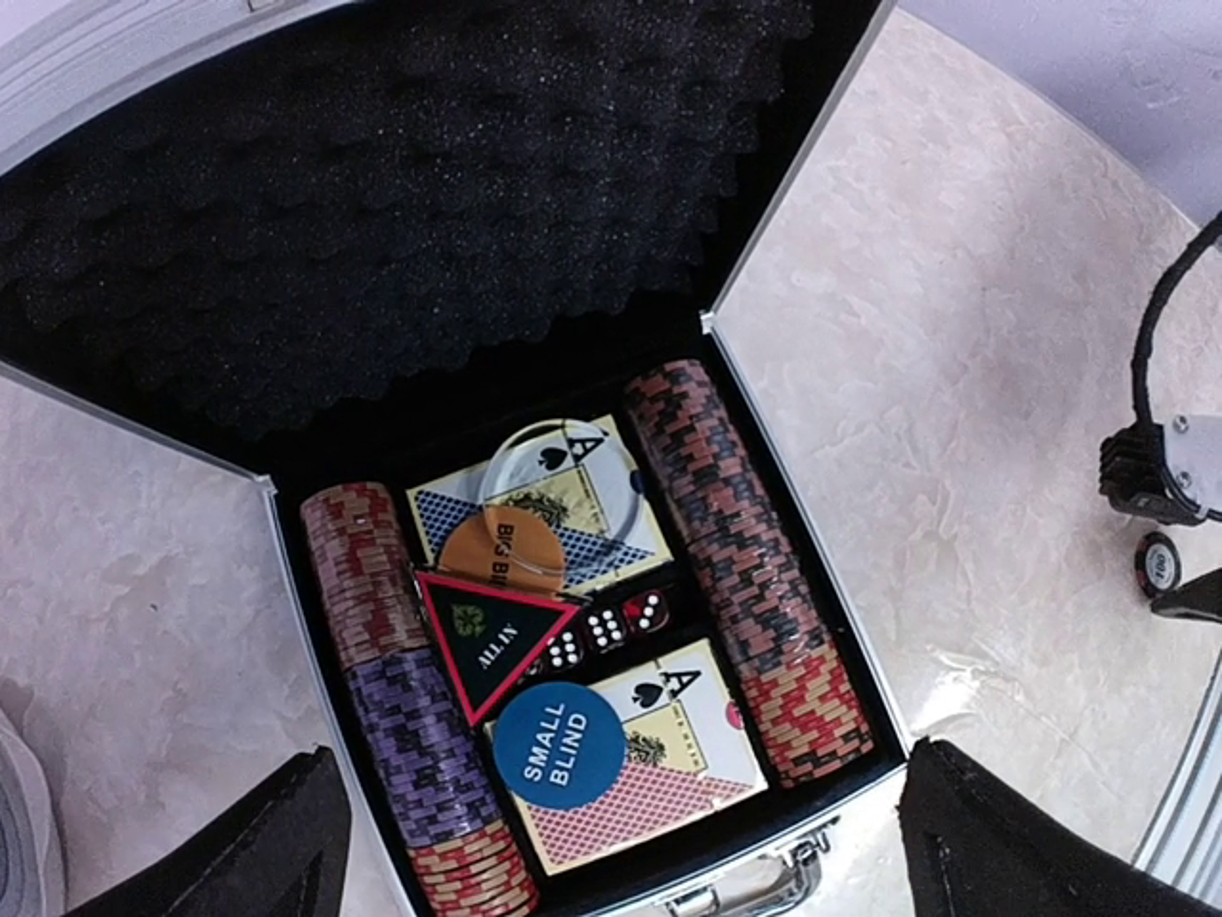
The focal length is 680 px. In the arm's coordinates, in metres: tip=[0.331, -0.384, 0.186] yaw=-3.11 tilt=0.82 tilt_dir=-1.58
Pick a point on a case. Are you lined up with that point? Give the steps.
Case: at (100, 333)
Where the gripper would land, going straight down: (602, 741)
Gap right in the image: about -0.128 m
Gap up in the image: about 0.092 m
Image right, in the arm's axes = (cos(yaw), sin(yaw)) = (cos(-3.11), sin(-3.11)) = (-1.000, -0.032)
Image up, in the arm's axes = (-sin(yaw), cos(yaw)) = (0.032, -1.000)
Move = gap right * image right + gap up * image up = -0.128 * (-1.000, -0.032) + 0.092 * (0.032, -1.000) = (0.131, -0.088) m
Target = tip + move = (0.331, -0.384) + (0.131, -0.088) = (0.462, -0.472) m
Distance to move = sqrt(0.131^2 + (-0.088)^2) = 0.158 m
Lined up (within 0.02 m)? 0.158 >= 0.02, so no
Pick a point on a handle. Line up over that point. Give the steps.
Handle: at (795, 887)
Where the gripper would land, going straight down: (602, 741)
Gap right in the image: about 0.077 m
Gap up in the image: about -0.068 m
Image right, in the arm's axes = (cos(yaw), sin(yaw)) = (cos(-3.11), sin(-3.11)) = (-1.000, -0.032)
Image up, in the arm's axes = (-sin(yaw), cos(yaw)) = (0.032, -1.000)
Move = gap right * image right + gap up * image up = 0.077 * (-1.000, -0.032) + (-0.068) * (0.032, -1.000) = (-0.079, 0.066) m
Target = tip + move = (0.331, -0.384) + (-0.079, 0.066) = (0.252, -0.318) m
Distance to move = sqrt((-0.079)^2 + 0.066^2) = 0.103 m
Lined up before the move (within 0.02 m)? 0.103 >= 0.02, so no
